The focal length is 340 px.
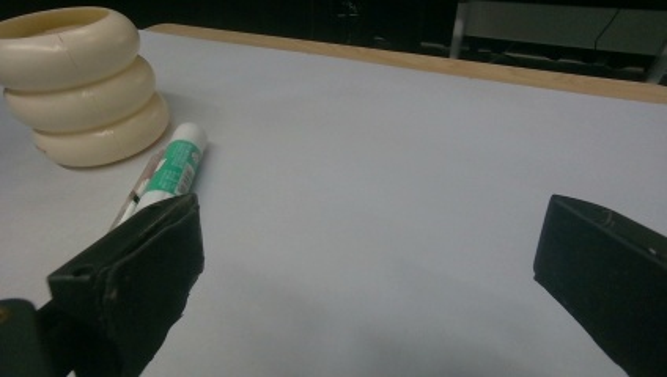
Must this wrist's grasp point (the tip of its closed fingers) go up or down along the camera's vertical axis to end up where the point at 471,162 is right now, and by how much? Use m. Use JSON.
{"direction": "up", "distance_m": 0.026}

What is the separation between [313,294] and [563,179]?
0.190 m

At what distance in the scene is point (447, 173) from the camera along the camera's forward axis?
0.812 ft

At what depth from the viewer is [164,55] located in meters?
0.464

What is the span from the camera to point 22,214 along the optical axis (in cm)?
23.8

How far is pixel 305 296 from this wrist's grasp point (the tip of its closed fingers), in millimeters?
88

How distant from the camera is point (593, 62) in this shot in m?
1.693

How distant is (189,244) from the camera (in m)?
0.076

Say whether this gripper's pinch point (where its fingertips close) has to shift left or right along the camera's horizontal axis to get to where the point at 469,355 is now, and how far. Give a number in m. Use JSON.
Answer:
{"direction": "right", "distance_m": 0.053}

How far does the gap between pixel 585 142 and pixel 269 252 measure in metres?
0.256

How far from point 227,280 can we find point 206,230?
43 mm

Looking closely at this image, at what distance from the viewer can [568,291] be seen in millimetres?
78

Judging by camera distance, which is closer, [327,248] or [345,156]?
[327,248]

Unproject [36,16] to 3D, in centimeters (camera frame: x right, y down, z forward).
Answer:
(-23.0, -13.3, 26.4)

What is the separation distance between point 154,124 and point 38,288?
0.144 meters

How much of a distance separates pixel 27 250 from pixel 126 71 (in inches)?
5.43

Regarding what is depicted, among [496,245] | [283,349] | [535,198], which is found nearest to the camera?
[283,349]

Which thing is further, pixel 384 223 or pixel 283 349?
pixel 384 223

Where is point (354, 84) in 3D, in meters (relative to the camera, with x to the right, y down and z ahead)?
(0.023, -0.111, 0.365)

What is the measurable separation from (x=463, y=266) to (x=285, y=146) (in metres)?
0.166

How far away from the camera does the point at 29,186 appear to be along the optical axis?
10.32 inches

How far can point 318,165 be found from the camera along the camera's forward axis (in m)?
0.263

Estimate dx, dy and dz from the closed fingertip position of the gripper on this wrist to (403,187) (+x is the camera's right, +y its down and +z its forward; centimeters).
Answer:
(4.0, -0.7, 12.7)

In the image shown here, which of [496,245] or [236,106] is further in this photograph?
[236,106]

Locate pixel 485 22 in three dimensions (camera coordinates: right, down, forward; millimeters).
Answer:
(668, -726, 1492)

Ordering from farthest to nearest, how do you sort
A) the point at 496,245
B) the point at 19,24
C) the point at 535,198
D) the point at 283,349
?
1. the point at 19,24
2. the point at 535,198
3. the point at 496,245
4. the point at 283,349

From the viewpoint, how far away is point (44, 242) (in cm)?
21.7
